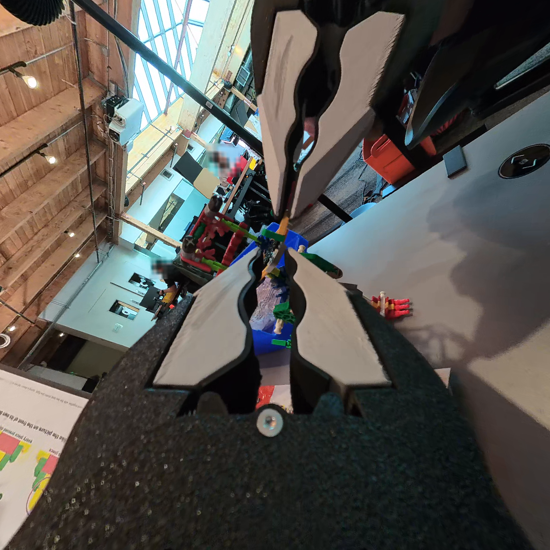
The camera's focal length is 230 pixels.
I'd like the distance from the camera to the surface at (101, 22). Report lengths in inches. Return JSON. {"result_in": 37.2}
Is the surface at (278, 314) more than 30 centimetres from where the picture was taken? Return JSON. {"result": false}
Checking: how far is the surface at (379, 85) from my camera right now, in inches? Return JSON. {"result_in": 4.3}
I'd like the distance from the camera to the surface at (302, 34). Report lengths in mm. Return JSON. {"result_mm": 117}
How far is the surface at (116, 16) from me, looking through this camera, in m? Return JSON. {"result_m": 3.052}
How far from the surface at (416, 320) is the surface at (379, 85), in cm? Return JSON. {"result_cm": 19.5}
